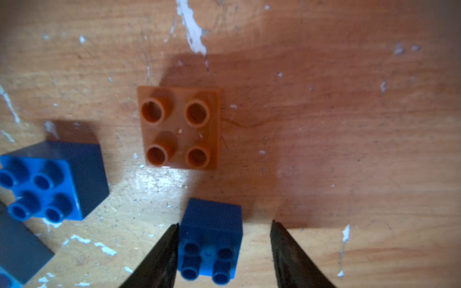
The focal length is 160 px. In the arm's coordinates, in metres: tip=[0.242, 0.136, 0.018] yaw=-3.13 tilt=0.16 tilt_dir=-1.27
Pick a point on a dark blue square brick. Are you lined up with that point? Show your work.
Dark blue square brick: at (210, 227)
Going straight down, the gripper lands at: (226, 232)
Offset right in the image ≈ -0.007 m
Offset up in the image ≈ 0.016 m
Image right, in the arm's axes = (cos(yaw), sin(yaw)) = (cos(-3.13), sin(-3.13)) = (-1.000, -0.012)
Image up, in the arm's axes = (-sin(yaw), cos(yaw)) = (0.012, -1.000)
Move = offset right * image right + offset up * image up = -0.007 * (-1.000, -0.012) + 0.016 * (0.012, -1.000) = (0.007, -0.016) m
New position = tip + move = (0.242, 0.136) + (0.007, -0.016) = (0.249, 0.120) m
Distance to move = sqrt(0.007^2 + (-0.016)^2) = 0.017 m
Lined up (within 0.02 m)? 0.017 < 0.02, so yes
